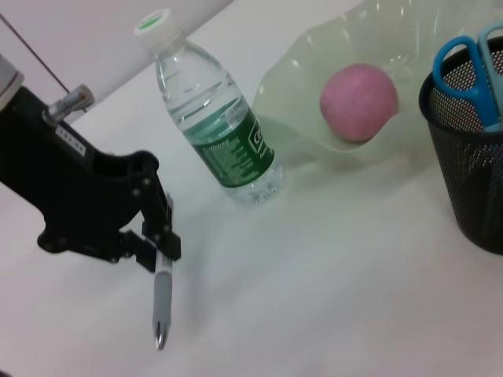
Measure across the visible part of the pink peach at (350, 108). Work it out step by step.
True size ≈ 6.4 cm
Edges: (330, 129), (385, 73)
Size in pixels = √((385 − 330)² + (129 − 73)²) = 78 px
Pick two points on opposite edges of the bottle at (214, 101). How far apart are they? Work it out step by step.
True size ≈ 5.9 cm
Edges: (176, 125), (238, 88)
Size in pixels = √((238 − 176)² + (125 − 88)²) = 72 px
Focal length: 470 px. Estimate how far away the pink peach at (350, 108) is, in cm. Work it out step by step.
Distance = focal length × true size ÷ size in pixels = 470 × 6.4 ÷ 78 = 38.6 cm
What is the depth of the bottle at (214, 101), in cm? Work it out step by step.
Distance = focal length × true size ÷ size in pixels = 470 × 5.9 ÷ 72 = 38.5 cm
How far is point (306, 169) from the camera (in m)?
0.43
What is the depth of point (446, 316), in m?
0.28
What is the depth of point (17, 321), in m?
0.47
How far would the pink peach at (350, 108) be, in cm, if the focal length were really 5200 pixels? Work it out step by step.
Distance = focal length × true size ÷ size in pixels = 5200 × 6.4 ÷ 78 = 426.7 cm
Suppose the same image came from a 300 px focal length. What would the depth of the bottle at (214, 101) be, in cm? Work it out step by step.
Distance = focal length × true size ÷ size in pixels = 300 × 5.9 ÷ 72 = 24.6 cm
